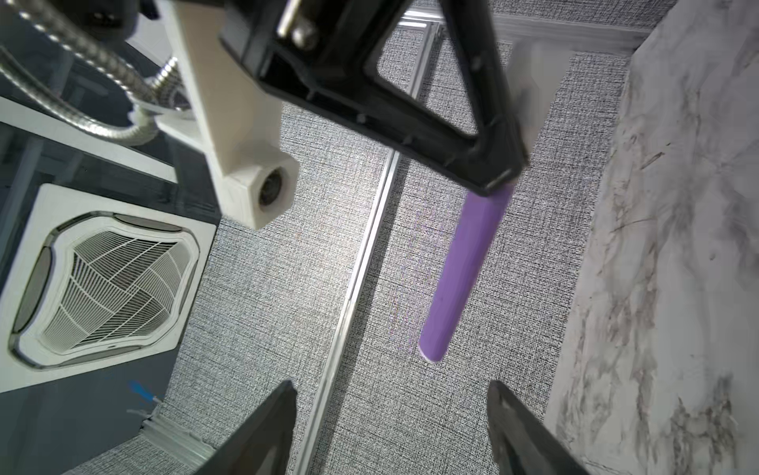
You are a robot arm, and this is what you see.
Question: What lateral correction lines the TCP up with the short purple pen at [483, 210]? Answer in inches. Digits only. Count right as positive.
Answer: 1.3

Question: distance camera the short purple pen at [483, 210]
Answer in inches. Digits only.
Answer: 3.6

Question: To aim straight at the short purple pen at [483, 210], how far up or down in the gripper's own frame should the gripper travel? Answer in inches. Digits only. Count down as positive.
Answer: -2.2

